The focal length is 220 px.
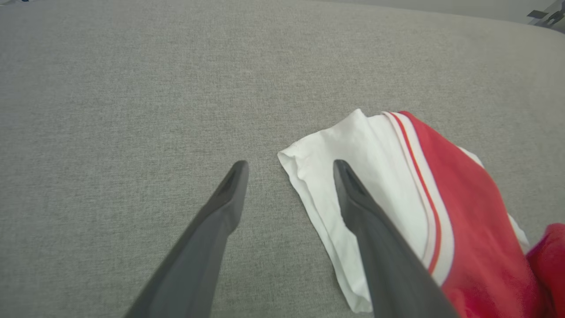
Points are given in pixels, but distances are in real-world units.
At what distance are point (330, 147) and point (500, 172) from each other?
175 mm

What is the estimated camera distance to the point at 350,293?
0.144 meters

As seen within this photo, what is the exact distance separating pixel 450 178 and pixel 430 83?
12.7 centimetres

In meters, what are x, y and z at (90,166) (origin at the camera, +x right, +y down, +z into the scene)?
(-0.138, 0.011, 0.151)

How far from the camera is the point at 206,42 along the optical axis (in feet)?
0.694

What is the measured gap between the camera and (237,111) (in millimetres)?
183

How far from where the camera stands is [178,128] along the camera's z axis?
6.70 inches

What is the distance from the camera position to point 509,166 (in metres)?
0.203

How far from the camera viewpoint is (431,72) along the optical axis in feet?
0.783

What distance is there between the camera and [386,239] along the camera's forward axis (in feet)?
0.208

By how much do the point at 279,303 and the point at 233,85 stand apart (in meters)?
0.173

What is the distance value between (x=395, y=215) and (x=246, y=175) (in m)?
0.102

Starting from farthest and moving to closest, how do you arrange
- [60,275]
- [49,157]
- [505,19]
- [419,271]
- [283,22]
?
[505,19] → [283,22] → [49,157] → [60,275] → [419,271]

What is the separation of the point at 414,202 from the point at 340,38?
0.192m

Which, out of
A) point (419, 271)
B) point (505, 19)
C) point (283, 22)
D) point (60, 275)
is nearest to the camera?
point (419, 271)

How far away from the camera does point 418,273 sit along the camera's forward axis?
0.175ft

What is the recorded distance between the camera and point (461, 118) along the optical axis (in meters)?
0.216

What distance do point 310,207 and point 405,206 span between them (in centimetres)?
6.3

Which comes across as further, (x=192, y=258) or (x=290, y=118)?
(x=290, y=118)

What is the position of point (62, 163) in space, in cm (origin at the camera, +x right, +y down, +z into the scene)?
(-16.0, 0.9, 15.0)

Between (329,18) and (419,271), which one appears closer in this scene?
(419,271)

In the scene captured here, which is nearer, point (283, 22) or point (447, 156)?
point (447, 156)

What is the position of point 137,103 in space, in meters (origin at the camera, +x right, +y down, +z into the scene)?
(-0.119, -0.039, 0.174)
